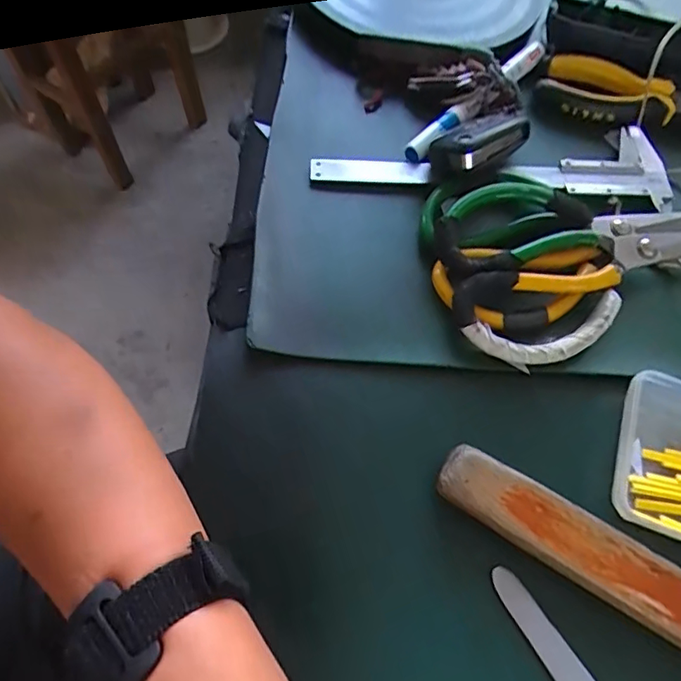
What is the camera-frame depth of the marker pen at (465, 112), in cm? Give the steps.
Edge pixels: (405, 158), (543, 46)
Real span parallel to the image plane ≈ 12.0 cm
Span in the image = √((543 − 405)² + (158 − 46)²) = 178 px
Focal length ≈ 520 px
Depth = focal length × real span ÷ span in the image = 520 × 12.0 ÷ 178 = 35.1 cm
